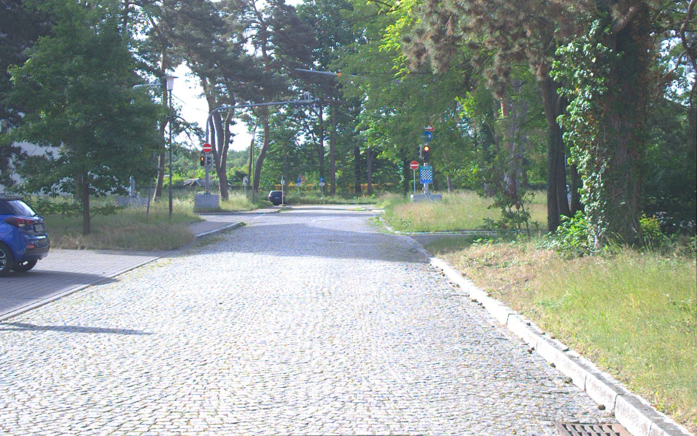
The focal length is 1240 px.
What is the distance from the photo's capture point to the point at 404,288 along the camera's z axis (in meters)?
18.8

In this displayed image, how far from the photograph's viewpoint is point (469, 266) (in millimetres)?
21736

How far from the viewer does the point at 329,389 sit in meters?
9.40

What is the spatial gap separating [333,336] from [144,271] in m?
11.9

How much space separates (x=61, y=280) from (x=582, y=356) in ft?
41.2

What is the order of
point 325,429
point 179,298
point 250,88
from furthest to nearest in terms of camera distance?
1. point 250,88
2. point 179,298
3. point 325,429

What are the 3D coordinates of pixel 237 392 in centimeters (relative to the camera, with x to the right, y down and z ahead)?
(-81, 131, 920)

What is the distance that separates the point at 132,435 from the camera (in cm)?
766

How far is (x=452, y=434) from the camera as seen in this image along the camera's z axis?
306 inches

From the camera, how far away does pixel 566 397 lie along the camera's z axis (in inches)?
373

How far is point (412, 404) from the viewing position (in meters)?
8.82

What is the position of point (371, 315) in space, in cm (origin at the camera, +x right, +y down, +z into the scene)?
(30, 120, 1476)

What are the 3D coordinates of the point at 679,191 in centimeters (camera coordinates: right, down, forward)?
(716, -47, 2676)

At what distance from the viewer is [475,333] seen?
13295 millimetres

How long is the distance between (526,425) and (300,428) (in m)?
1.53

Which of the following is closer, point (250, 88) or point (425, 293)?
point (425, 293)

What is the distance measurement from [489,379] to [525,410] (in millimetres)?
1068

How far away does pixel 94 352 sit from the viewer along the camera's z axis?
1162 cm

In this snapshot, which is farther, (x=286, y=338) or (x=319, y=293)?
(x=319, y=293)

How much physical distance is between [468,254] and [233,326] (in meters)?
11.5

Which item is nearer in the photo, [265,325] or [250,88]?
[265,325]

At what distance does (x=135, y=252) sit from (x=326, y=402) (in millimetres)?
21923

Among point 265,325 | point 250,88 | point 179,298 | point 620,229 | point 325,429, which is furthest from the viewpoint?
point 250,88
